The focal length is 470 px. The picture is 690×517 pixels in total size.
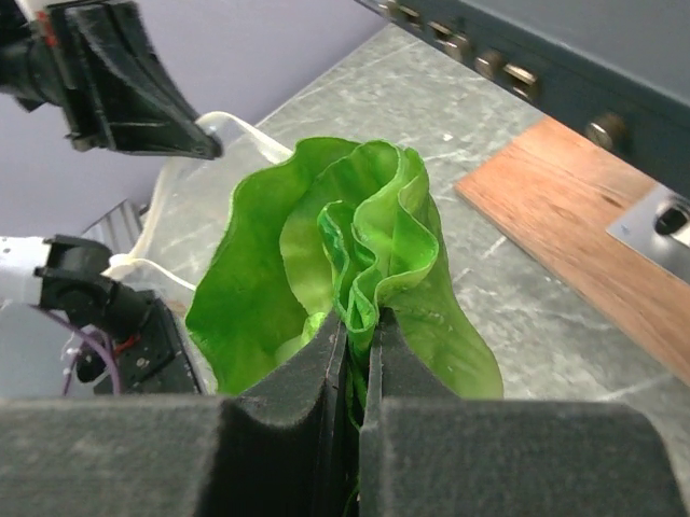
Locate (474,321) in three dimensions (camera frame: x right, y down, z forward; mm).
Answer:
(130, 63, 459)

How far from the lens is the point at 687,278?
14.87 inches

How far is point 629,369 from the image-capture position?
37.3 centimetres

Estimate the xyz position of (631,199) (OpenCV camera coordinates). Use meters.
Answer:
(0.285, -0.058, 0.442)

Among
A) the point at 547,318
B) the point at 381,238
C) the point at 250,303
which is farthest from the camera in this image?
the point at 547,318

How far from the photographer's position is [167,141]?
362 mm

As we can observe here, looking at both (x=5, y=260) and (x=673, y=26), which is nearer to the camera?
(x=673, y=26)

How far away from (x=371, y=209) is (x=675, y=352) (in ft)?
1.15

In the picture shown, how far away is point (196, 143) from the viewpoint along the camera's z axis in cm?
35.4

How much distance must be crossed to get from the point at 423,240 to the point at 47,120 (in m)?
0.80

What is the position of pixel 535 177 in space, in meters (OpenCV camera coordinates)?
(0.214, -0.091, 0.509)

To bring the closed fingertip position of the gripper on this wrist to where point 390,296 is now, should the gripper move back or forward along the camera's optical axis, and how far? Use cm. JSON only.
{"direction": "back", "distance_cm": 2.2}

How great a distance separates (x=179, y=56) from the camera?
2.549 feet

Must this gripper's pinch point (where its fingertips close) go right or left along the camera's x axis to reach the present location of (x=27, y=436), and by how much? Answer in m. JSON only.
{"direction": "left", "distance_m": 0.028}

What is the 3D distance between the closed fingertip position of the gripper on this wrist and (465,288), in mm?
356

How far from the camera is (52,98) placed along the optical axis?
359 millimetres

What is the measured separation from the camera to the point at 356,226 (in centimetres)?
14.0

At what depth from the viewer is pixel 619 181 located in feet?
1.50

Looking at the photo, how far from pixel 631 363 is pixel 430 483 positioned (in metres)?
0.43

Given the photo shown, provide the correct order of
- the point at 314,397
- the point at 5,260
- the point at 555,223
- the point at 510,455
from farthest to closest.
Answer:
the point at 5,260, the point at 555,223, the point at 314,397, the point at 510,455

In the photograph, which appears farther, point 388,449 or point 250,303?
point 250,303

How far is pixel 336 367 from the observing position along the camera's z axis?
0.09m

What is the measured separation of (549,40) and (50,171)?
0.83 m

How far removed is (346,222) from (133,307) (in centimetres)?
55.0

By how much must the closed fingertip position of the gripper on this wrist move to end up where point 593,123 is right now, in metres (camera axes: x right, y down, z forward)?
(0.087, -0.069, 0.019)

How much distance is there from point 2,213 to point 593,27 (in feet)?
2.94
